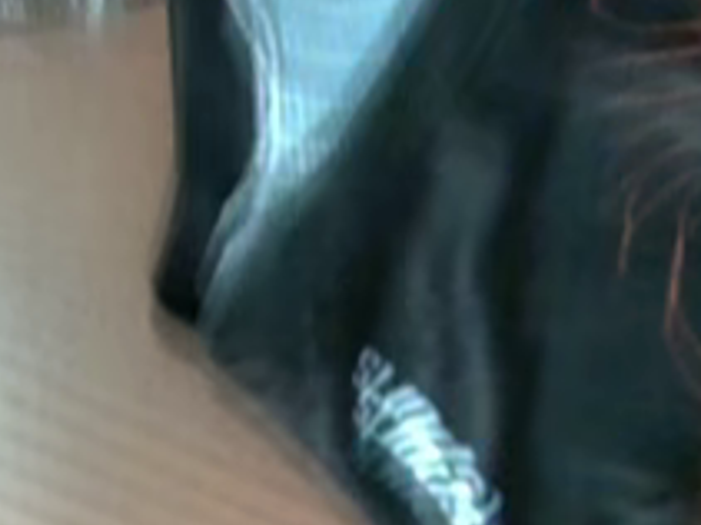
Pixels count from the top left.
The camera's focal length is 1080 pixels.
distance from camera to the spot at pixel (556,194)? 0.241 meters
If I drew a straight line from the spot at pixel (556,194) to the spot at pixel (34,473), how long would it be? 0.126 meters
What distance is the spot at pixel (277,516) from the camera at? 0.254 meters
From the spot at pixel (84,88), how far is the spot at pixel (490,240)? 0.095 meters
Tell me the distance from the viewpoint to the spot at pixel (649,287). 0.259 meters
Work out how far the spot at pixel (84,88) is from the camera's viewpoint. 0.191 meters
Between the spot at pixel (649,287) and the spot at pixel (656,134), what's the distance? 0.037 meters
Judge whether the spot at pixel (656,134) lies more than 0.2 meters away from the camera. yes
